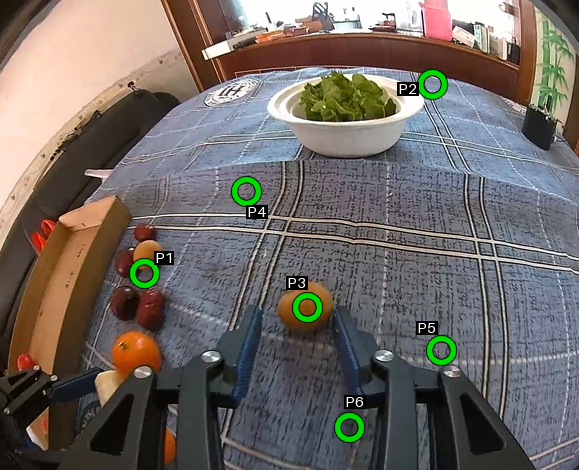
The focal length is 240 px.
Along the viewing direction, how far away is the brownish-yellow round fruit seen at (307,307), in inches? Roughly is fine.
Looks like 4 inches.

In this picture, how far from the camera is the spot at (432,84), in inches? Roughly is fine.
Depth: 11 inches.

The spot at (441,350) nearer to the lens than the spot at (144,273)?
yep

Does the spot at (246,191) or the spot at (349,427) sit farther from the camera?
The spot at (246,191) sits farther back.

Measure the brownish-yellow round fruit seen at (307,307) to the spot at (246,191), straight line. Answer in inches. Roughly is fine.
The distance is about 5 inches.

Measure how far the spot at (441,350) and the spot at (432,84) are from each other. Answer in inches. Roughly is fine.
Estimated: 16 inches.

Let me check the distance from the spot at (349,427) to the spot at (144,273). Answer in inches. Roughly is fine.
I get 8 inches.

